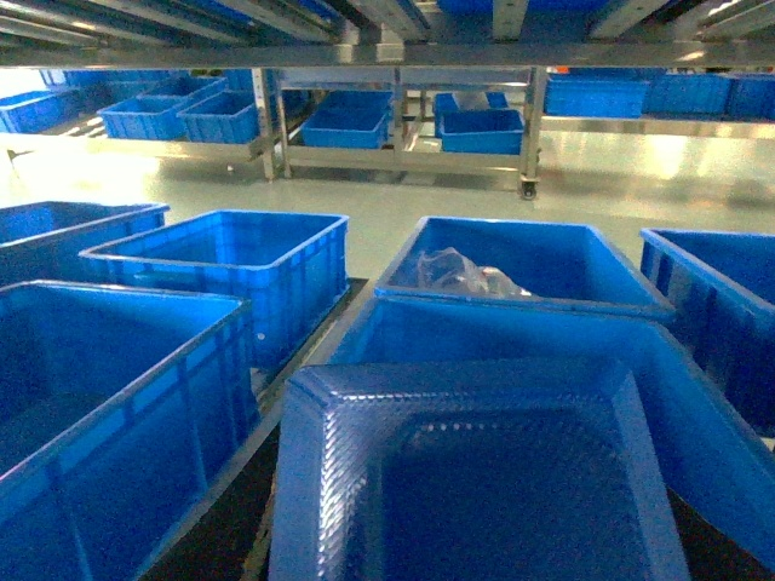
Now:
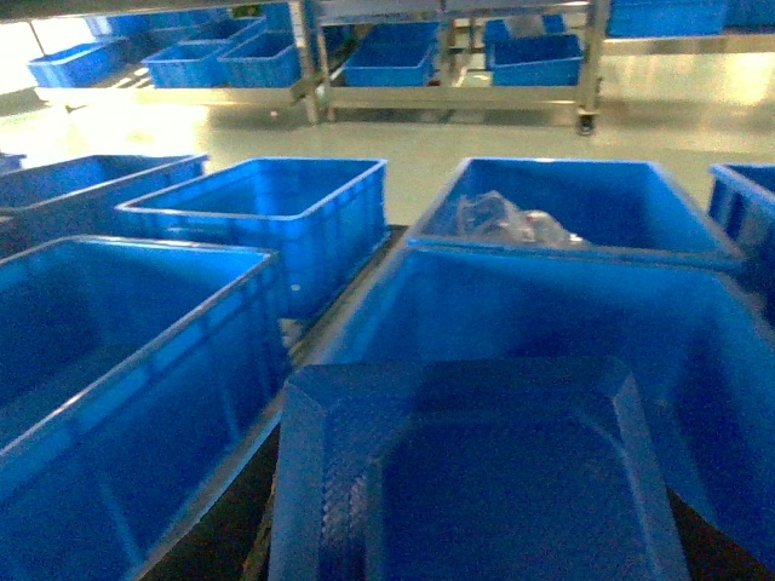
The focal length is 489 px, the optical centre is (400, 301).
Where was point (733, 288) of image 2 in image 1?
[667, 335]
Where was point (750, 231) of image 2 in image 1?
[676, 287]
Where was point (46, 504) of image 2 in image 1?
[20, 549]
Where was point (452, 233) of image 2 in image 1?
[414, 285]
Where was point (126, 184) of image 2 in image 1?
[84, 231]
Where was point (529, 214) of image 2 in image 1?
[483, 270]
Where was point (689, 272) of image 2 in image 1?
[629, 322]
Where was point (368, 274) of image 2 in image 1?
[330, 324]
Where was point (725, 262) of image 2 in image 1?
[659, 313]
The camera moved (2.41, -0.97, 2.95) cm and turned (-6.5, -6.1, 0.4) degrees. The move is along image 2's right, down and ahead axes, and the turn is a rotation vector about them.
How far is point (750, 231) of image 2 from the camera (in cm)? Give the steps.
Match in image 1: (676, 287)
Lens distortion: small
Corrected for the turn = (676, 287) rotated by (6.5, 6.1, -0.4) degrees = (752, 226)
Disparity in y = 226 - 231 = -5 px, too small to triangulate
Depth ≈ 70.8 cm
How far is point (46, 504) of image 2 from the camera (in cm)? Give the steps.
Match in image 1: (20, 549)
Lens distortion: small
Corrected for the turn = (20, 549) rotated by (6.5, 6.1, -0.4) degrees = (114, 471)
Disparity in x = 114 - 46 = 68 px
Pixels from centre = 114 - 400 = -286 px
Depth = (focal length · move right - pixels from centre · move ahead) / disparity = (489 · 2.41 - (-286) · 2.95) / 68 = (1178.49 - (-843.7)) / 68 = 2022.19 / 68 = 29.7 cm
